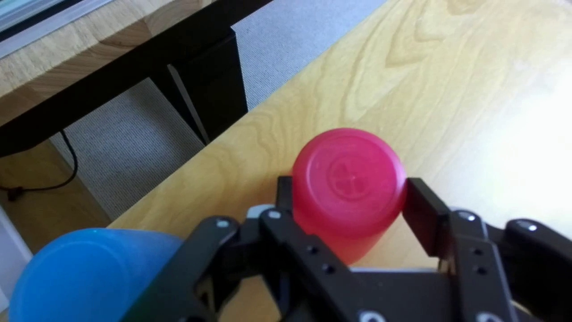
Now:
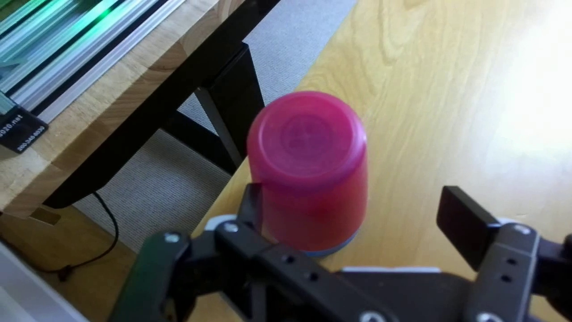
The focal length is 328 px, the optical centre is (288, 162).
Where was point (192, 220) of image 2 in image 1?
[155, 177]
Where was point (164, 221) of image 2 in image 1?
[127, 169]
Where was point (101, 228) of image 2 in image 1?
[62, 159]
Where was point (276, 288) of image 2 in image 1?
on the gripper
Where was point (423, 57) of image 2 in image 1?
[382, 129]
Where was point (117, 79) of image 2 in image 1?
[61, 44]
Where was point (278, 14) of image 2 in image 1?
out of view
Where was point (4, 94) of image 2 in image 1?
out of view
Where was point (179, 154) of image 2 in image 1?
[160, 106]
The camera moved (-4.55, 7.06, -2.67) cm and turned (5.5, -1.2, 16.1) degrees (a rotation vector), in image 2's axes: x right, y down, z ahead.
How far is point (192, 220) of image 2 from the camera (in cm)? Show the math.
Same point in image 1: (155, 177)
Lens distortion: small
Without the rotation = (155, 177) rotated by (-5.5, 1.2, -16.1) degrees = (175, 244)
Parallax in y = 244 - 220 = 24 px
Pixels from centre = 244 - 162 = 82 px
Depth = (focal length * move down - pixels from centre * move ahead) / parallax = (328 * 7.06 - 82 * (-2.67)) / 24 = (2315.68 - (-218.94)) / 24 = 2534.62 / 24 = 105.6 cm
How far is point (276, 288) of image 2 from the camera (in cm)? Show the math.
Same point in image 1: it moves with the camera, so can't triangulate
Estimated depth ≈ 8.7 cm
